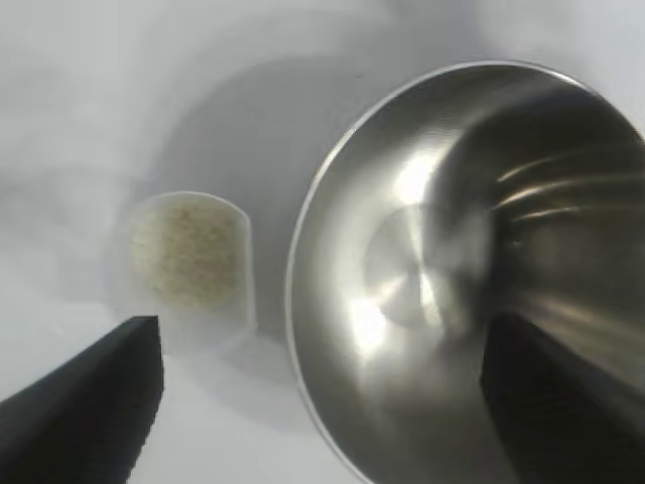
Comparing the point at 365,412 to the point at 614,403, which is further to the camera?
the point at 365,412

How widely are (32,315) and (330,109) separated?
204 mm

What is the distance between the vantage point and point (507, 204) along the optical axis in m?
0.314

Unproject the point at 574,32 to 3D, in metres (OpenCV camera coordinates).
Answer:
(0.168, -0.134, 0.359)

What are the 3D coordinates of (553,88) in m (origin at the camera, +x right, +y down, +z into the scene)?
(0.105, -0.066, 0.246)

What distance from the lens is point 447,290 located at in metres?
0.334

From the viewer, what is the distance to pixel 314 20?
31.2 cm

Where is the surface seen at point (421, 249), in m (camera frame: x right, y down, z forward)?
(0.058, 0.013, 0.327)

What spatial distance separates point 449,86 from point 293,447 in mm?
233

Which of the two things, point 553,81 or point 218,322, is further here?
point 218,322

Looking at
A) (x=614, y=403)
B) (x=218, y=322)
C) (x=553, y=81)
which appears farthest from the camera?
(x=218, y=322)

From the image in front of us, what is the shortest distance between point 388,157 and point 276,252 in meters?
0.088

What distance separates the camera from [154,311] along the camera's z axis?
0.982 feet

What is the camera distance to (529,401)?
0.102 metres

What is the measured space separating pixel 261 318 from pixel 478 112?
17.1 centimetres

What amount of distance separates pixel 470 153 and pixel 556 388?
22.3 centimetres

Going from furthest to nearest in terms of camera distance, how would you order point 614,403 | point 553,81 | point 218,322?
point 218,322, point 553,81, point 614,403

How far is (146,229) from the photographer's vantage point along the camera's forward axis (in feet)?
0.961

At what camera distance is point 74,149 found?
28.4 cm

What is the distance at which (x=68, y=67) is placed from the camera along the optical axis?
28.0cm

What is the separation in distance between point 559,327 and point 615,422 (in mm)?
248

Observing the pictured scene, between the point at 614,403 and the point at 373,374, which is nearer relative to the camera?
the point at 614,403

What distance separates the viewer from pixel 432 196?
0.321 m
